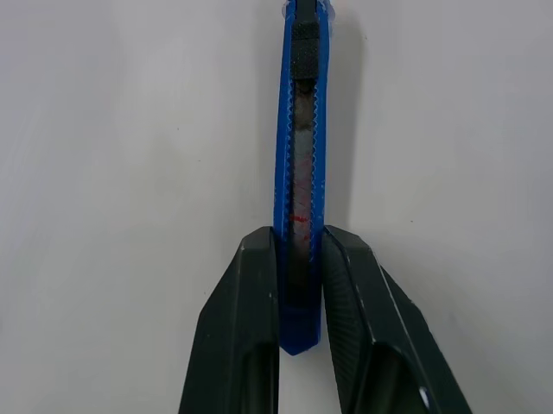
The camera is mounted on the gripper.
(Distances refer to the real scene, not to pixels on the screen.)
Length of the straight line joining point <177, 103> and point <257, 289>?

73mm

Need depth of point <193, 79> from the camera.

112mm

Seen from the camera, which is farther off, point <233, 117> or point <257, 289>?

point <233, 117>

